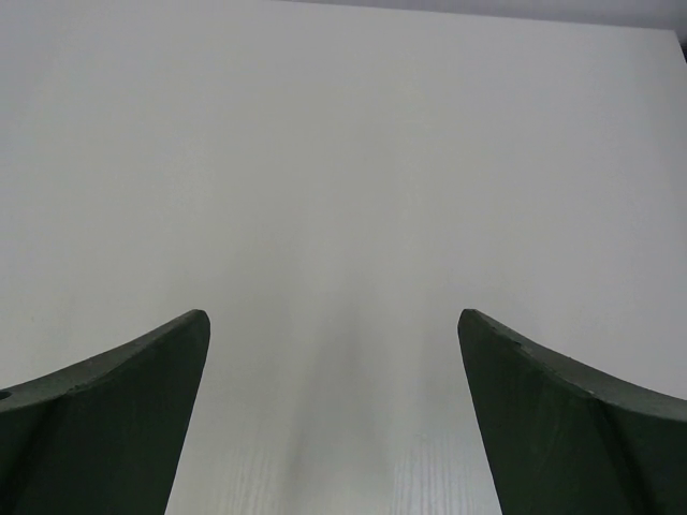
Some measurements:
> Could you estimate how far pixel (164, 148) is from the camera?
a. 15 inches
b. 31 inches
a. 15 inches
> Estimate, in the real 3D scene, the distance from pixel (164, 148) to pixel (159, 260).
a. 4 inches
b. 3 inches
a. 4 inches
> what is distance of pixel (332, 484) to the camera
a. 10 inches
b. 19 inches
a. 10 inches
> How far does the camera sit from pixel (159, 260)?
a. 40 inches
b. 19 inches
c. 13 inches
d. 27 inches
c. 13 inches
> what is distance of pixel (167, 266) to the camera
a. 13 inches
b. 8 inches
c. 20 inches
a. 13 inches
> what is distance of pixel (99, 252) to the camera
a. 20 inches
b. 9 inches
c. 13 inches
c. 13 inches
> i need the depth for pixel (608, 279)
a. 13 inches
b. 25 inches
a. 13 inches
